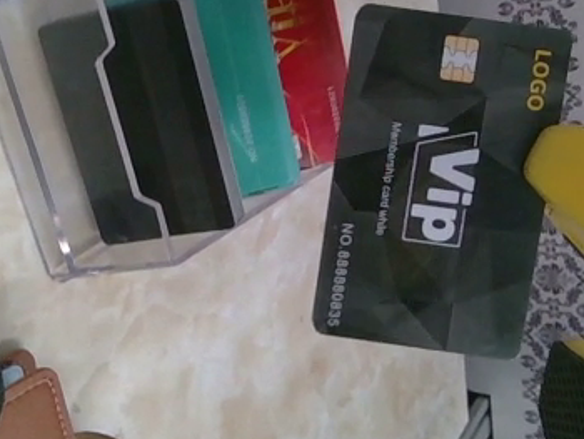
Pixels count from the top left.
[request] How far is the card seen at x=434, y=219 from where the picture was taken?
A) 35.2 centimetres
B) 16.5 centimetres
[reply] B
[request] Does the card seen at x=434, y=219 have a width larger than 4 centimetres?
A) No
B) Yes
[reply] B
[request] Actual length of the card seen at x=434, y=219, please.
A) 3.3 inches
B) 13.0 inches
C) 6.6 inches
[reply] A
